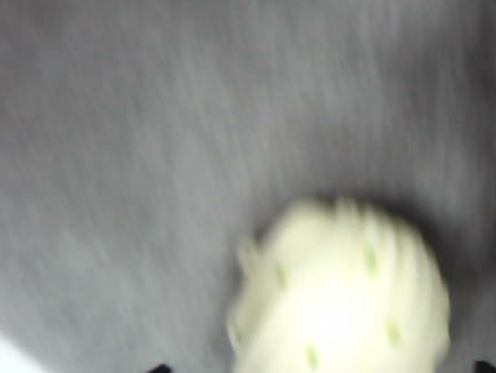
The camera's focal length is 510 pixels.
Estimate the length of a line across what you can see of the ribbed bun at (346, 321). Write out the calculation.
True span ≈ 5.6 cm
Opposite edges: (228, 330), (449, 315)
Apparent span = √((449 − 228)² + (330 − 315)²) = 222 px
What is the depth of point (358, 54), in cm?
12.9
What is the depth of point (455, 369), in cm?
14.4
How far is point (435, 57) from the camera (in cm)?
12.8
